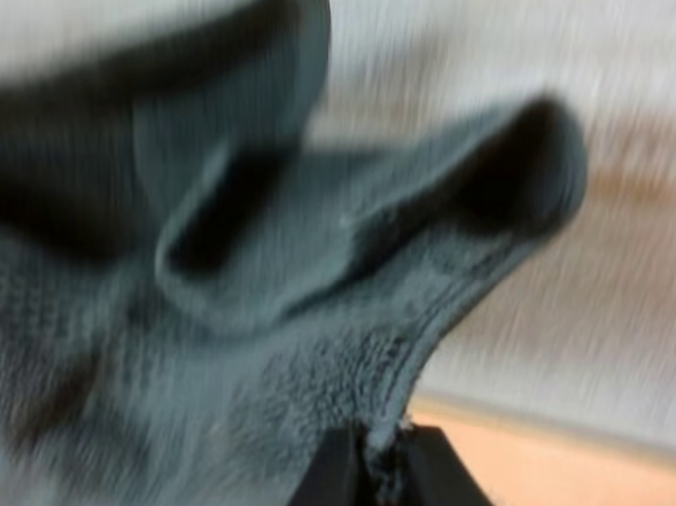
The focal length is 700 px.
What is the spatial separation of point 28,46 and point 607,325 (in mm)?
420

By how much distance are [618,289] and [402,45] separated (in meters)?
0.178

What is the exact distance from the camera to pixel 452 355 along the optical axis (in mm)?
387

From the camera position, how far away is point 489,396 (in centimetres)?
37.7

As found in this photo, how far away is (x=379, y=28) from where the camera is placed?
1.332ft

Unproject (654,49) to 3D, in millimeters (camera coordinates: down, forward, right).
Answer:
(-96, 335, 150)

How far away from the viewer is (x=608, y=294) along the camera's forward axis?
0.345m

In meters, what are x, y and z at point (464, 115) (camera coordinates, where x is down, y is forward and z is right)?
(-0.075, 0.381, 0.068)

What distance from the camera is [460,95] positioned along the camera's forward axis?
382mm

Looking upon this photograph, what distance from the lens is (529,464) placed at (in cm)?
36.7

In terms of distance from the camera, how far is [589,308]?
35.0 cm

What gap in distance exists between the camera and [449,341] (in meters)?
0.389

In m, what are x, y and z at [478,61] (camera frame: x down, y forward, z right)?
(-0.102, 0.378, 0.075)

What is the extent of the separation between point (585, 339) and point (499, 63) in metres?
0.150

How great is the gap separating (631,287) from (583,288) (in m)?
0.022

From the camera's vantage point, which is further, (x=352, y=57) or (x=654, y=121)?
(x=352, y=57)

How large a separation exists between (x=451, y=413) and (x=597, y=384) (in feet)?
0.264

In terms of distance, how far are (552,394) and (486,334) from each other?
4.6 cm

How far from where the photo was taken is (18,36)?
0.499m
